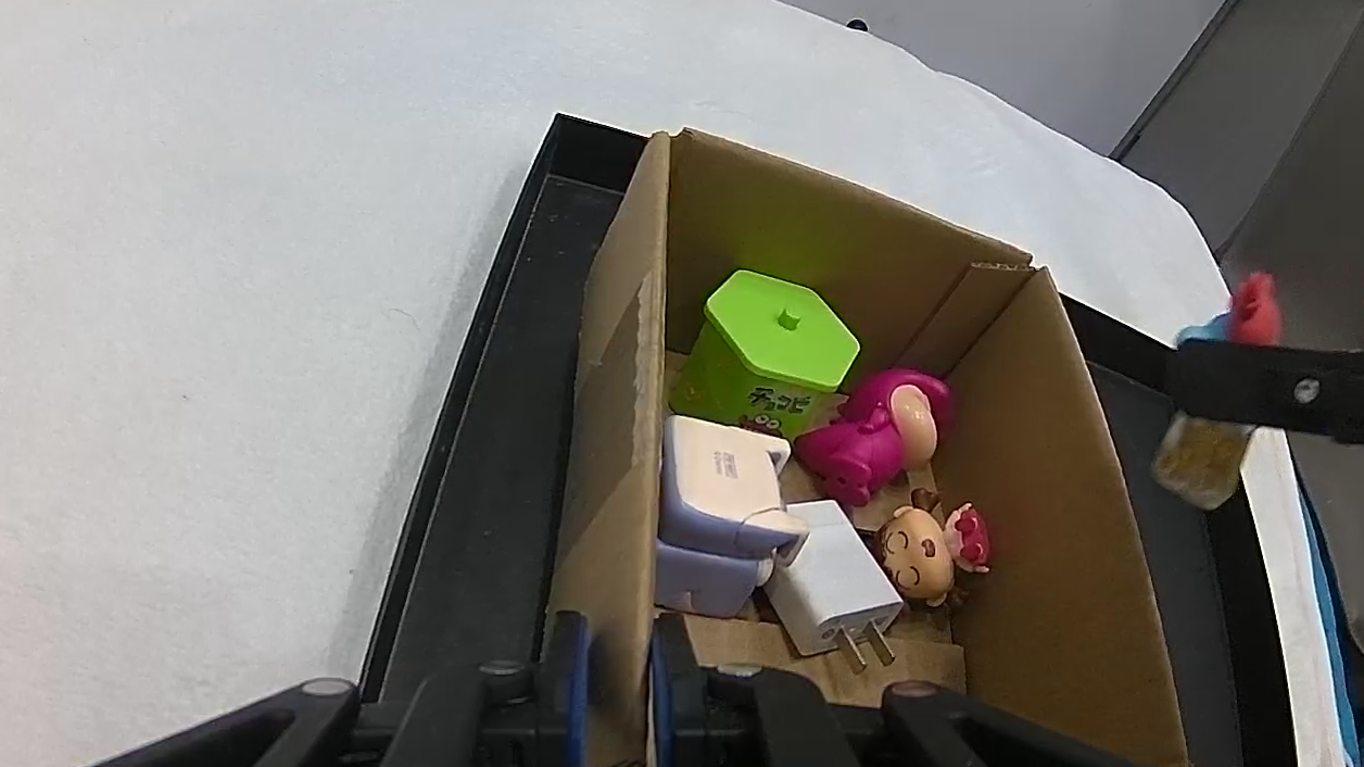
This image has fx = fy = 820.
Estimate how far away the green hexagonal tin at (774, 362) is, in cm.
26.6
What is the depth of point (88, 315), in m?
0.258
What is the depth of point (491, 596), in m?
0.246
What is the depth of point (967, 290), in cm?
28.0
